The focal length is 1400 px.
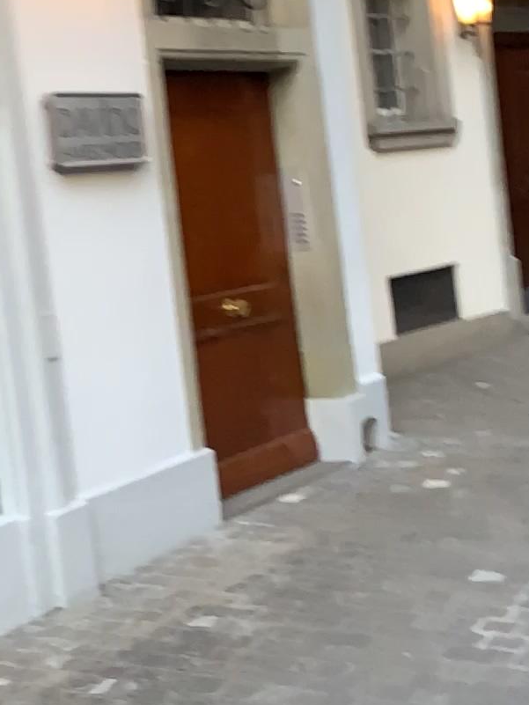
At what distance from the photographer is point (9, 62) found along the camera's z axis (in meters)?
4.72

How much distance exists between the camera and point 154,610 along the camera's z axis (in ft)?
15.1

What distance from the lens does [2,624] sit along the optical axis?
15.1ft

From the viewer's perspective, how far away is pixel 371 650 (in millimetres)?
4053
